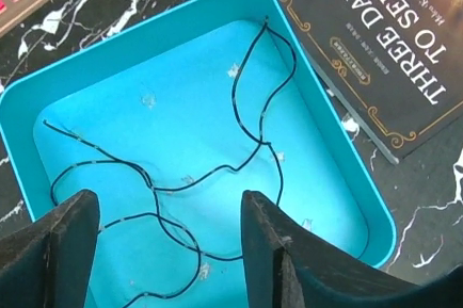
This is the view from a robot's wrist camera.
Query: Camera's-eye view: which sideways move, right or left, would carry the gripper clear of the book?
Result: Left
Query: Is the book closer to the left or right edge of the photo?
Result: Right
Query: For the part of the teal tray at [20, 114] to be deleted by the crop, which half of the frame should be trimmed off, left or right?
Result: Left
